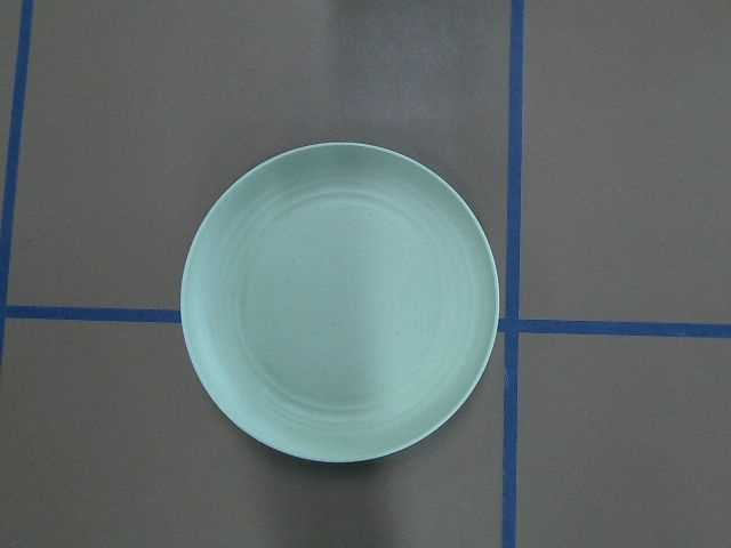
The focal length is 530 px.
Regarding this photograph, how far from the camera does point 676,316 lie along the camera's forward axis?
15.74 inches

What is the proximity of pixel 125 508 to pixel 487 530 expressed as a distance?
28.0 cm

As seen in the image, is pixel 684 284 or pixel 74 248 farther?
pixel 74 248

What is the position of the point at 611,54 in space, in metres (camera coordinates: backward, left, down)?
(-0.417, -0.195, -0.173)

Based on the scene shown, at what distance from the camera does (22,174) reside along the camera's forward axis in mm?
435

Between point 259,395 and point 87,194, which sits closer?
point 259,395

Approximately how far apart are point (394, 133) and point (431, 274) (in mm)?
118

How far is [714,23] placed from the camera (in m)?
0.41

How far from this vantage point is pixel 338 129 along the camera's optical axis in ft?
1.39

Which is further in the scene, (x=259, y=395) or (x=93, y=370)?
(x=93, y=370)

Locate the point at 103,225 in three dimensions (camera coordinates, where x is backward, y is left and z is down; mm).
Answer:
(-429, 214, -38)

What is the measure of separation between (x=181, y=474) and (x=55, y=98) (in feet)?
1.07

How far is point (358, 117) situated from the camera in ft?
1.39

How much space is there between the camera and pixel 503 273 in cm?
40.8

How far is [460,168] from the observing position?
0.42 metres

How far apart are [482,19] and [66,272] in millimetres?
394

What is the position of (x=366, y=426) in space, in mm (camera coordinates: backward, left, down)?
(-395, 0, 116)

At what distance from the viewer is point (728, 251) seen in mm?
401

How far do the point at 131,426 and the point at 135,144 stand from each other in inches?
8.95

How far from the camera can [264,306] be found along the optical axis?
404mm

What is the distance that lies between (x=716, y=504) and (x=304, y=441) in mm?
309
